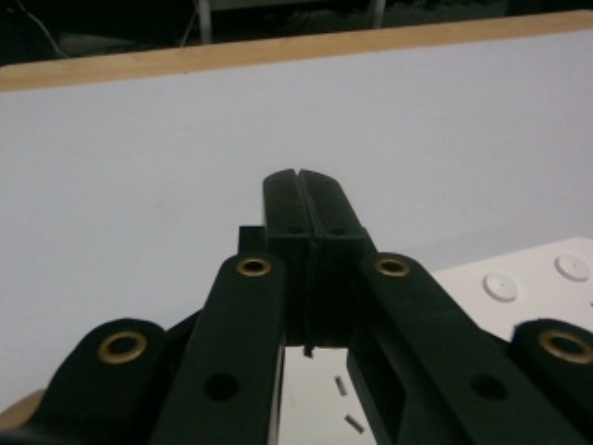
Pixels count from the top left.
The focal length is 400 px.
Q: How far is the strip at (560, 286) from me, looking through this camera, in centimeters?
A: 20.1
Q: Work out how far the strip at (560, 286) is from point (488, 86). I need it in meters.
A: 0.265
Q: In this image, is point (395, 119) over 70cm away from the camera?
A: No.
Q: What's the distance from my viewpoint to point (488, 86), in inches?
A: 15.8
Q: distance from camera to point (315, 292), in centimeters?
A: 8.6
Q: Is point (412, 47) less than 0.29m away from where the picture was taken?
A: No.
